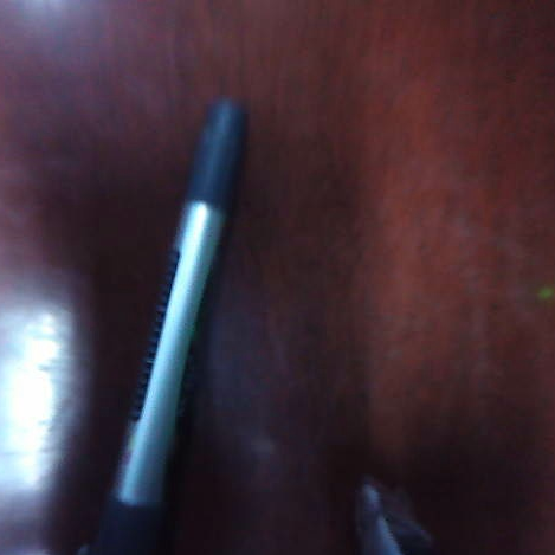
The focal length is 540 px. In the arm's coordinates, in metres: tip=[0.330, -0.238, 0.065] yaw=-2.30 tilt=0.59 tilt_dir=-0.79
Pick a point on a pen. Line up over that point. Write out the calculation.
Pen: at (176, 343)
Spot straight below the gripper: (152, 498)
Gap right in the image ≈ 0.004 m
Gap up in the image ≈ 0.027 m
Image right, in the arm's axes = (cos(yaw), sin(yaw)) = (cos(-2.30), sin(-2.30)) = (-0.666, -0.746)
Image up, in the arm's axes = (-sin(yaw), cos(yaw)) = (0.746, -0.666)
Move = gap right · image right + gap up · image up = 0.004 · (-0.666, -0.746) + 0.027 · (0.746, -0.666) = (0.017, -0.021) m
Goal = tip + move = (0.330, -0.238) + (0.017, -0.021) = (0.347, -0.259) m
Distance to move = √(0.017² + (-0.021)²) = 0.027 m
Lined up before the move (within 0.02 m)? 0.027 ≥ 0.02, so no
